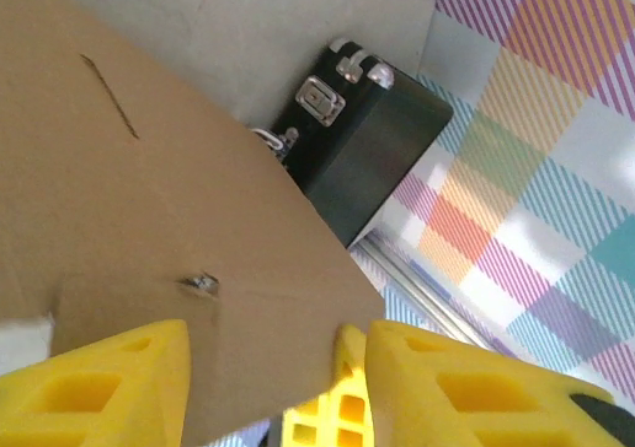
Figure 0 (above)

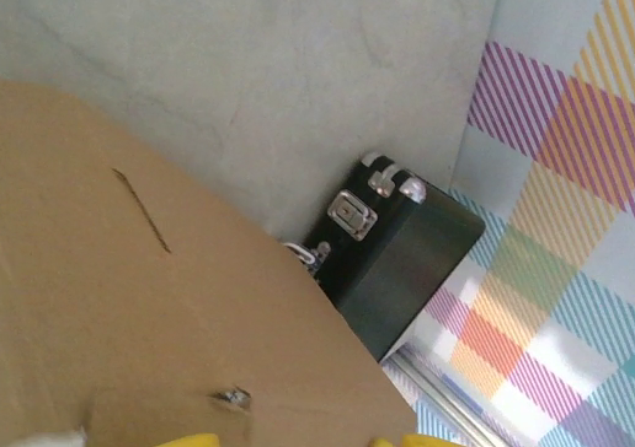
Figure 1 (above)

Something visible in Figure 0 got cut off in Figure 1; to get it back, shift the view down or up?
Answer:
Down
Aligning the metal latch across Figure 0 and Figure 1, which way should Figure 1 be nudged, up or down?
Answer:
Up
